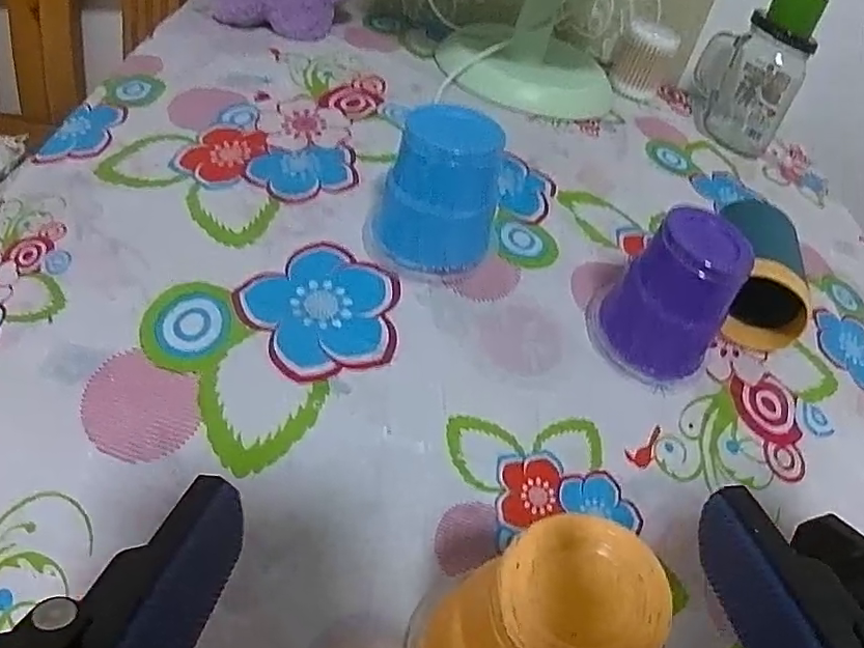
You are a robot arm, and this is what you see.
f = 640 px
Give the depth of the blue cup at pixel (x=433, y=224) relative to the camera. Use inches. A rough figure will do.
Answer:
about 13 inches
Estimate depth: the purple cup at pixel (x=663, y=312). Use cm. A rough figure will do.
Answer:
about 32 centimeters
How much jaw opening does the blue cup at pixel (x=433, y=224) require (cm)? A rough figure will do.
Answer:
about 6 centimeters
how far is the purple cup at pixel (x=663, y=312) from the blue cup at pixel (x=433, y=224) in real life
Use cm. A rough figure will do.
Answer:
about 13 centimeters
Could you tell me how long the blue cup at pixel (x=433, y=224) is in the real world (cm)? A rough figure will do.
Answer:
about 9 centimeters
